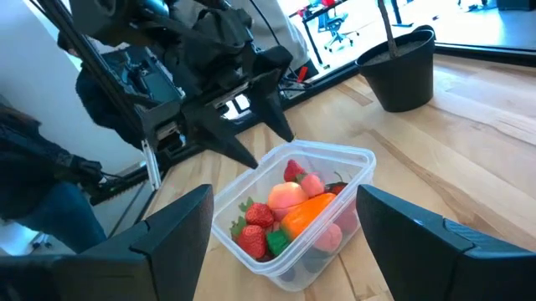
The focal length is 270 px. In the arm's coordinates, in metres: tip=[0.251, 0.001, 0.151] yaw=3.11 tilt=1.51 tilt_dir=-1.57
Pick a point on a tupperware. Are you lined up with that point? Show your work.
Tupperware: at (296, 267)
Going straight down, the gripper lands: below the picture
Offset right in the picture ≈ -0.047 m
Offset up in the picture ≈ 0.091 m
Picture right, in the arm's axes = (cos(yaw), sin(yaw)) = (cos(3.11), sin(3.11)) = (-1.000, 0.032)
Picture up, in the arm's axes = (-sin(yaw), cos(yaw)) = (-0.032, -1.000)
Move = offset right × picture right + offset up × picture up = -0.047 × (-1.000, 0.032) + 0.091 × (-0.032, -1.000) = (0.044, -0.093) m
Target = tip + move = (0.251, 0.001) + (0.044, -0.093) = (0.295, -0.092) m
Length of the move = √(0.044² + (-0.093)²) = 0.103 m
Lined up (within 0.02 m)? 0.103 ≥ 0.02, so no
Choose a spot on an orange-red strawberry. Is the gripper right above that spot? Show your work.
Orange-red strawberry: at (252, 238)
Going straight down, the gripper lands: below the picture
Offset right in the picture ≈ -0.089 m
Offset up in the picture ≈ 0.137 m
Picture right, in the arm's axes = (cos(yaw), sin(yaw)) = (cos(3.11), sin(3.11)) = (-1.000, 0.032)
Picture up, in the arm's axes = (-sin(yaw), cos(yaw)) = (-0.032, -1.000)
Move = offset right × picture right + offset up × picture up = -0.089 × (-1.000, 0.032) + 0.137 × (-0.032, -1.000) = (0.085, -0.140) m
Target = tip + move = (0.251, 0.001) + (0.085, -0.140) = (0.336, -0.139) m
Length of the move = √(0.085² + (-0.140)²) = 0.164 m
Lined up (within 0.02 m)? 0.164 ≥ 0.02, so no
